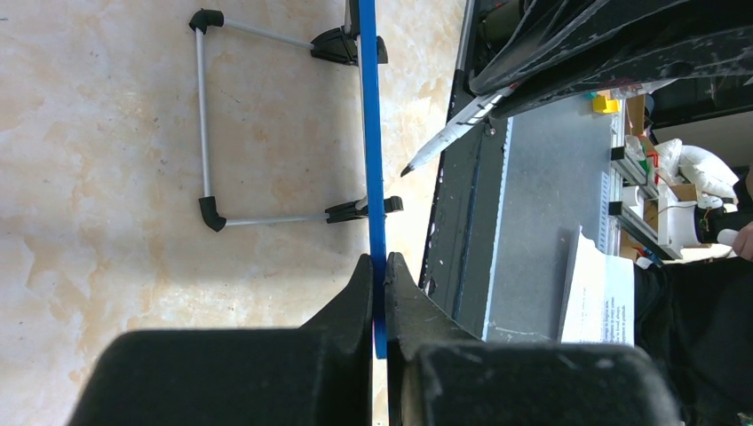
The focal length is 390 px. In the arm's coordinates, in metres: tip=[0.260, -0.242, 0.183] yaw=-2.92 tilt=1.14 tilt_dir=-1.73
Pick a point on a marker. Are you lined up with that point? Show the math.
Marker: pixel (477, 110)
Where the gripper would land if lowered straight down: (235, 262)
Offset right in the image ≈ 0.056 m
Offset up in the image ≈ 0.075 m
Image right, in the arm's axes = (cos(yaw), sin(yaw)) = (cos(-2.92), sin(-2.92)) = (-0.976, -0.220)
Image up, in the arm's axes = (-sin(yaw), cos(yaw)) = (0.220, -0.976)
Move = offset right × image right + offset up × image up = 0.056 × (-0.976, -0.220) + 0.075 × (0.220, -0.976) = (-0.038, -0.086) m
Target = tip + move = (0.260, -0.242) + (-0.038, -0.086) = (0.222, -0.328) m
Length of the move = √((-0.038)² + (-0.086)²) = 0.094 m
Lined up (within 0.02 m)? 0.094 ≥ 0.02, so no
